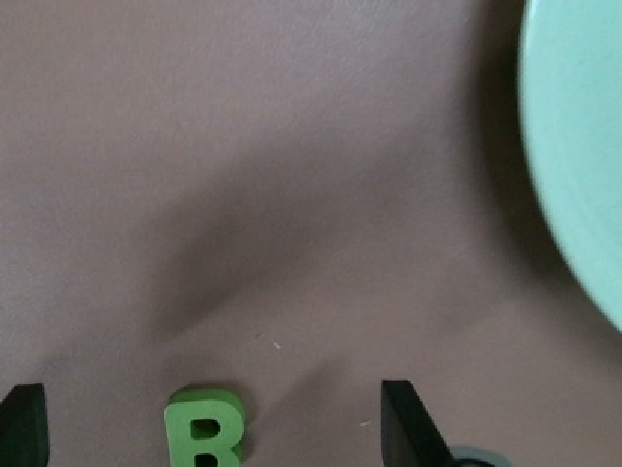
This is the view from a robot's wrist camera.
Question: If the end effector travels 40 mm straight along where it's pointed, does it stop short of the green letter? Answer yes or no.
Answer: no

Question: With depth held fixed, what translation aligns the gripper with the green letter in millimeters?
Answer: left 5 mm, down 22 mm

